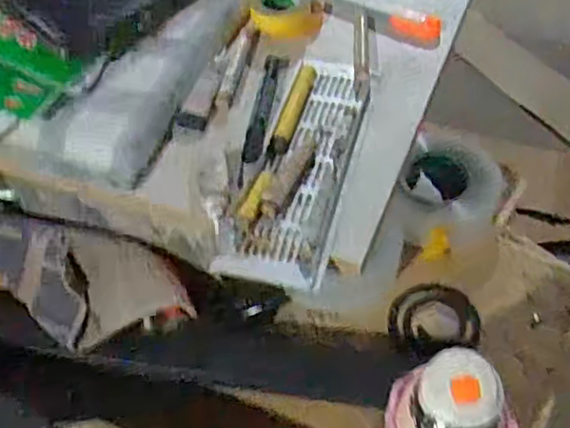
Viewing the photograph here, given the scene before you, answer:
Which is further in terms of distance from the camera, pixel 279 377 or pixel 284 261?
pixel 279 377

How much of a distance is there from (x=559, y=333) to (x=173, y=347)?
14.77 inches

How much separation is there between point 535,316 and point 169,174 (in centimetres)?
39.0

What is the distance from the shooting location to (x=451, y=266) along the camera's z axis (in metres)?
0.710

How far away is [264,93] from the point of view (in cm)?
58.4

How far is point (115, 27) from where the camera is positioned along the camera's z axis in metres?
0.632

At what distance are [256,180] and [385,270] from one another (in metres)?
0.245

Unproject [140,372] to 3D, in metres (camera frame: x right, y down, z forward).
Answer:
(-0.130, 0.142, 0.615)

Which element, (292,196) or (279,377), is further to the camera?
(279,377)

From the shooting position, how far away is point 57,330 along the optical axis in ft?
2.101

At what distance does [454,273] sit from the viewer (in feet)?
2.314

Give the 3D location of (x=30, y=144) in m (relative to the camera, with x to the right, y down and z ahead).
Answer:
(-0.204, -0.056, 0.551)

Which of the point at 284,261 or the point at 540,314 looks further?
the point at 540,314

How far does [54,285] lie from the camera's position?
64.3 centimetres

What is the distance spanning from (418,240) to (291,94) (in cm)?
23.4

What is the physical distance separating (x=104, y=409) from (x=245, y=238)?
234 millimetres

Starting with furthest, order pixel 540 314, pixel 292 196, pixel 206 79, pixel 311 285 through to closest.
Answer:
pixel 540 314, pixel 206 79, pixel 292 196, pixel 311 285

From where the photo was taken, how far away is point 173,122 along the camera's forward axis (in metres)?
0.569

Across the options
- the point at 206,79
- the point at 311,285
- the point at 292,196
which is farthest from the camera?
the point at 206,79

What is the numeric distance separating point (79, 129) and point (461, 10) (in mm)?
399

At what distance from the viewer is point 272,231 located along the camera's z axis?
49.6 centimetres

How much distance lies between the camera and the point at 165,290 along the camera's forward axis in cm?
62.4

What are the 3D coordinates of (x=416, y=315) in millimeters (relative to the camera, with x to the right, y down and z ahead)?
(135, 105, 687)
